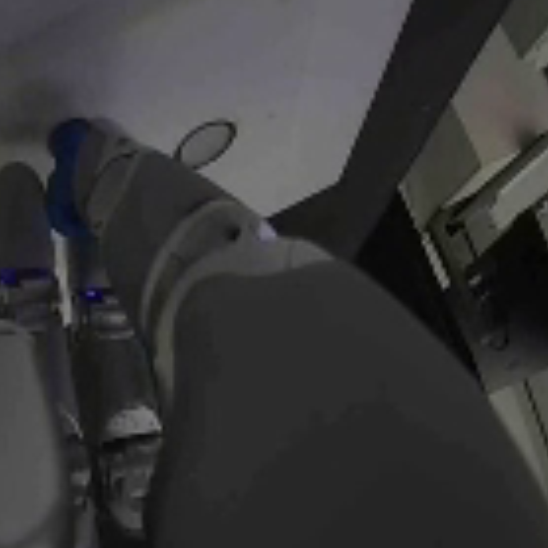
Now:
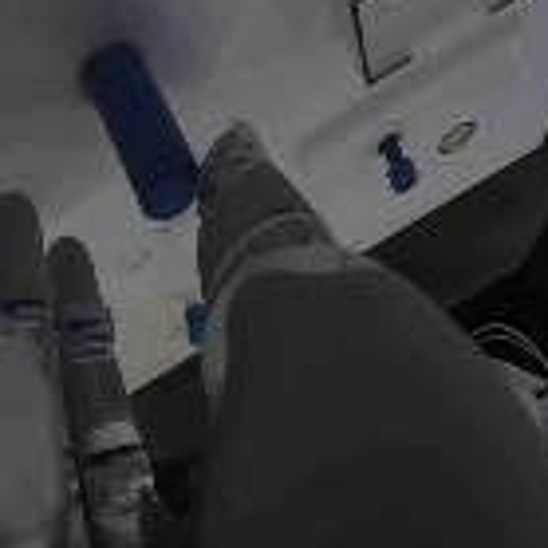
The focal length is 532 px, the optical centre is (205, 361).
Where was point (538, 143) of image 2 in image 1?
[334, 182]
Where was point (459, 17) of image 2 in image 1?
out of view
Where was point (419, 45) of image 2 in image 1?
out of view
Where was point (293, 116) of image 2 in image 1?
out of view
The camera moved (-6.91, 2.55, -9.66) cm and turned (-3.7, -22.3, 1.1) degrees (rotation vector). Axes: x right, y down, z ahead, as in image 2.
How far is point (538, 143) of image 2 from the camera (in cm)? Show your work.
In image 1: (334, 182)
Lens distortion: too large to triangulate
Depth by eye ≈ 32.1 cm
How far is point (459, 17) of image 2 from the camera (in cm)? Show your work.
In image 1: out of view, so can't triangulate
Depth by eye ≈ 15.0 cm
